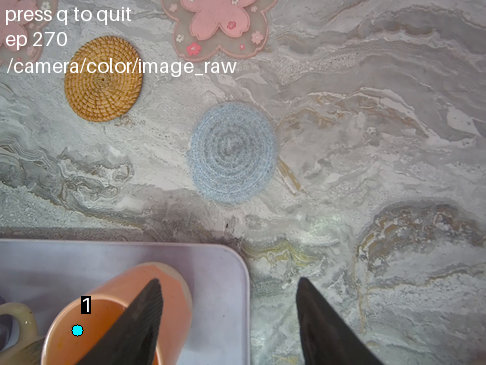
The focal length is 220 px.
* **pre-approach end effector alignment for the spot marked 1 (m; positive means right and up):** -0.123, -0.102
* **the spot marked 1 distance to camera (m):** 0.178
